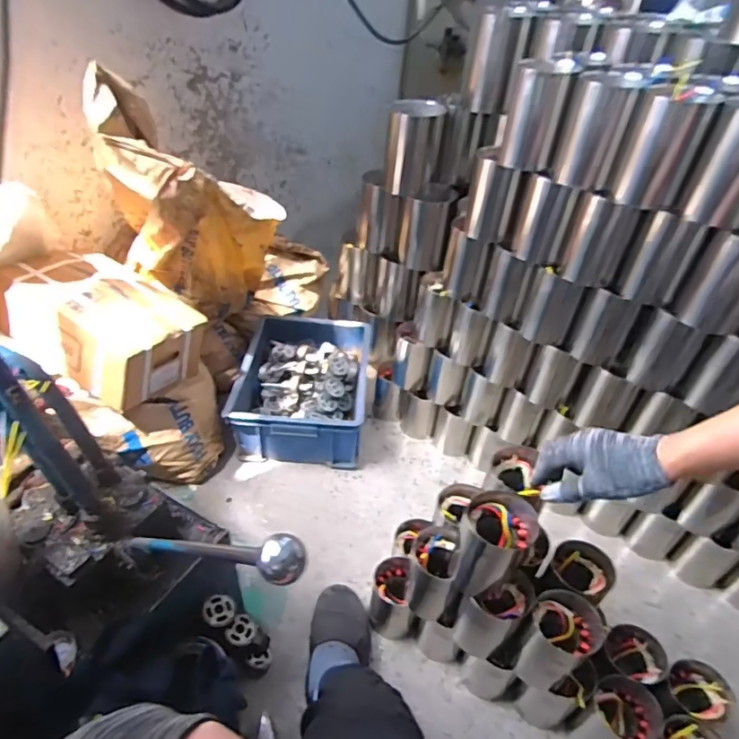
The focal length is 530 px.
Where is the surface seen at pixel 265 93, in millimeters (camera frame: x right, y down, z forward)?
(-310, -775, 1607)

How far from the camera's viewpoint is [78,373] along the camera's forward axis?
0.988 m

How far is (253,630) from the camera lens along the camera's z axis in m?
0.766

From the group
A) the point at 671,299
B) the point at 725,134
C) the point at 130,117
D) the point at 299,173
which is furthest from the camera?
the point at 299,173

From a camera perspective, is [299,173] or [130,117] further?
[299,173]

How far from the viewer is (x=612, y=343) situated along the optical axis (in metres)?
0.927

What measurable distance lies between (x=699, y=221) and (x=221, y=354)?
1.006 metres

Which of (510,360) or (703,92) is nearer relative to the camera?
(703,92)

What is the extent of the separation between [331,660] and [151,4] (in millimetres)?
1355

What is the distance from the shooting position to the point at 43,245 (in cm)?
104.7

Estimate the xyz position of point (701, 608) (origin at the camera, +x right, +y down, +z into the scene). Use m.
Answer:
(0.626, 0.463, 1.011)

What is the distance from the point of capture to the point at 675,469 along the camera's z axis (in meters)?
0.576

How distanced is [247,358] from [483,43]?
78.9 centimetres

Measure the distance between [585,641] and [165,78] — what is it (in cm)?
142.5

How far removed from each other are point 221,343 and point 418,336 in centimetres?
50.9

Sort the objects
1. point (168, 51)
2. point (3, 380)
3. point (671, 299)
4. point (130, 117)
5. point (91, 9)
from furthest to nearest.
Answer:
point (168, 51)
point (91, 9)
point (130, 117)
point (671, 299)
point (3, 380)

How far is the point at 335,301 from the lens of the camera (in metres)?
1.539

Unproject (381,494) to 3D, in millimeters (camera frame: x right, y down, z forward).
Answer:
(21, 287, 1159)

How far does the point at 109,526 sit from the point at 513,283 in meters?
0.763

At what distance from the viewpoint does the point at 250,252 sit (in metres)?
1.166

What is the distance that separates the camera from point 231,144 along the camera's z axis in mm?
1565

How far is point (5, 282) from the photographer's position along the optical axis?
3.322ft

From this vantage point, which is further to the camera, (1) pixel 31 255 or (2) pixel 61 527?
(1) pixel 31 255
